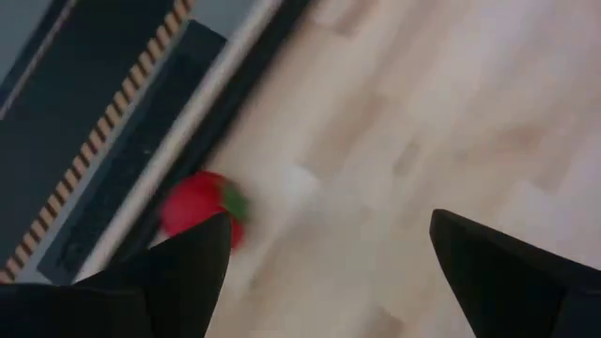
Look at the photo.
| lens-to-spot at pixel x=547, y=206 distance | 0.238 metres |
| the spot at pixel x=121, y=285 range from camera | 0.057 metres |
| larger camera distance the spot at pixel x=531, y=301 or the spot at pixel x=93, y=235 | the spot at pixel x=93, y=235 |
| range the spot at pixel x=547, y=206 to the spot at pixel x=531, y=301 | 0.226 metres |
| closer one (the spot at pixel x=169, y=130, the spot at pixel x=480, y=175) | the spot at pixel x=480, y=175 |
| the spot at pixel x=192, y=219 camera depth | 0.218 metres |
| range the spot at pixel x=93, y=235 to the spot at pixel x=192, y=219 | 0.167 metres |
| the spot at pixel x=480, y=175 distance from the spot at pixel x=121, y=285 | 0.263 metres |
